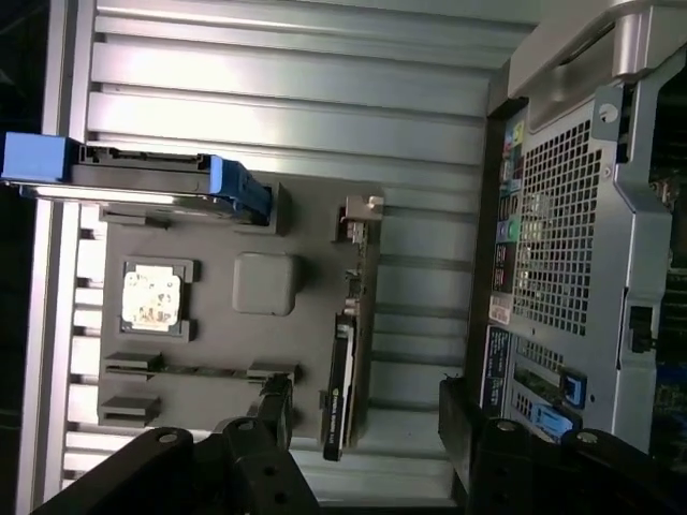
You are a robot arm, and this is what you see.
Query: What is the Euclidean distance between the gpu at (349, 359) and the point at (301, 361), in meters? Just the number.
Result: 0.089
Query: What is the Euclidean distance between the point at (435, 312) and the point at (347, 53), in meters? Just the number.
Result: 0.223
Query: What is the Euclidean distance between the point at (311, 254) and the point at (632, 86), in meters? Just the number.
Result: 0.230
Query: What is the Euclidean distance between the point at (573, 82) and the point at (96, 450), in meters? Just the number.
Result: 0.447
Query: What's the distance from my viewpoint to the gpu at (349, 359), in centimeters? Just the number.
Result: 26.4
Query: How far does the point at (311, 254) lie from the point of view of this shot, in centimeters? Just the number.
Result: 34.1
